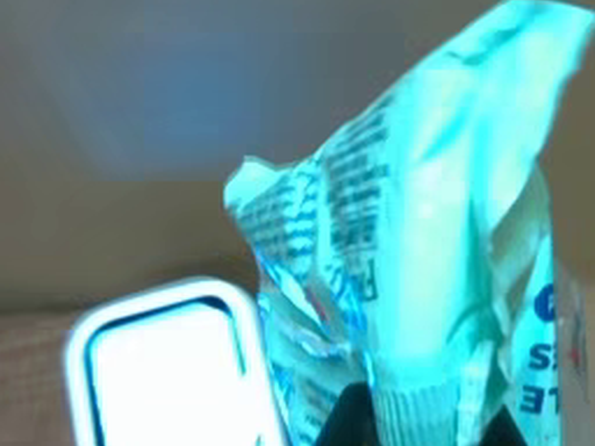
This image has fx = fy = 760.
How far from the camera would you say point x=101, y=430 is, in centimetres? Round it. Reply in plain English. The distance from the camera to point x=101, y=430 is 37 centimetres.
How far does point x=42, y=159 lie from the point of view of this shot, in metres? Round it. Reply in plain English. In camera coordinates, point x=42, y=159 has a depth of 0.39 metres.
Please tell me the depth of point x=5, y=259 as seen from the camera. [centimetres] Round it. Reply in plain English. The camera is separated from point x=5, y=259 by 47 centimetres.
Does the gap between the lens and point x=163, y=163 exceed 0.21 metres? yes
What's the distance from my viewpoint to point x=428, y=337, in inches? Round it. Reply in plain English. In this image, the depth of point x=428, y=337 is roughly 3 inches.
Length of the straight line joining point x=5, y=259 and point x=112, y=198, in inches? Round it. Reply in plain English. The distance from point x=5, y=259 to point x=112, y=198 is 4 inches.
